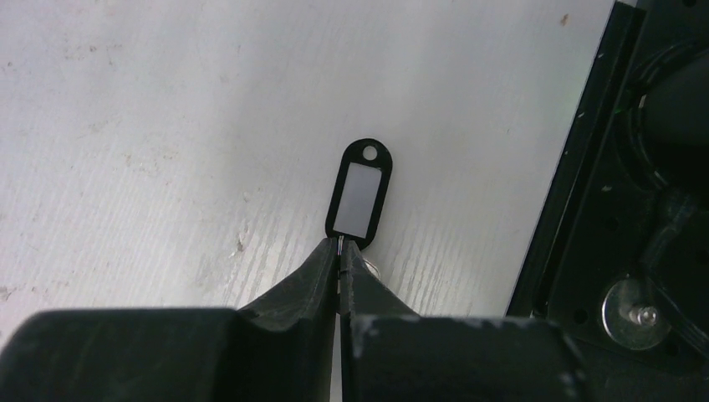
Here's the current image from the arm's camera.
### Give the 3D distance separating the spot at pixel x=568, y=255 and the spot at pixel x=694, y=197.
5 cm

### How far apart are the spot at pixel x=487, y=310 and the spot at pixel x=670, y=375 in real space, point to point?
8 cm

### Find the distance between the spot at pixel x=487, y=310 and the camera.
15 cm

### Tell me the distance from the viewpoint to the spot at pixel x=670, y=375.
15 cm

### Can you tell how far the spot at pixel x=568, y=255 is from the camera?
15 cm

### distance the spot at pixel x=155, y=93 and the spot at pixel x=89, y=247
7 cm

